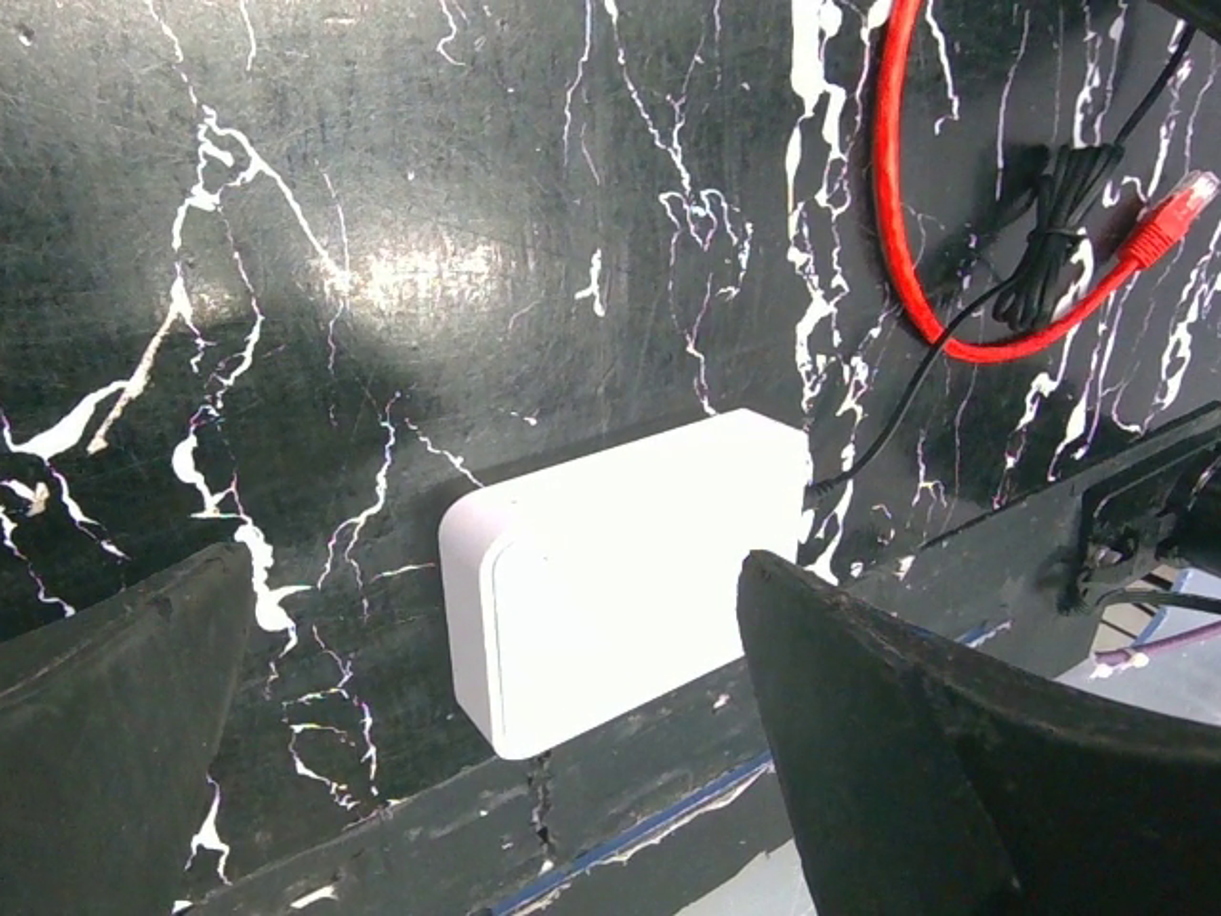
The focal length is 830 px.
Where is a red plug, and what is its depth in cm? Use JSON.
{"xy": [1168, 220], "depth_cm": 30.6}
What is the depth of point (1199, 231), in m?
0.343
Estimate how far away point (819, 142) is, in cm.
21.9
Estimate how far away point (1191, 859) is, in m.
0.054
